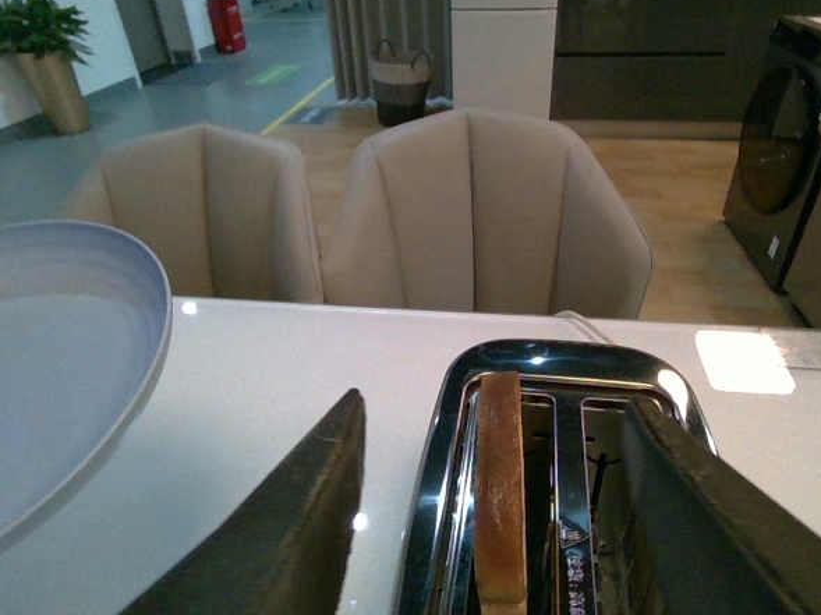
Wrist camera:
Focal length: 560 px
What distance along the pointing axis separates the jaws from the single chrome toaster seen at <598, 359>?
[A] 35 centimeters [B] 20 centimeters
[B] 20 centimeters
What's the left-right separation from the fingertips to the single chrome toaster seen at <598, 359>?
[A] 9 centimeters right [B] 9 centimeters left
[A] 9 centimeters right
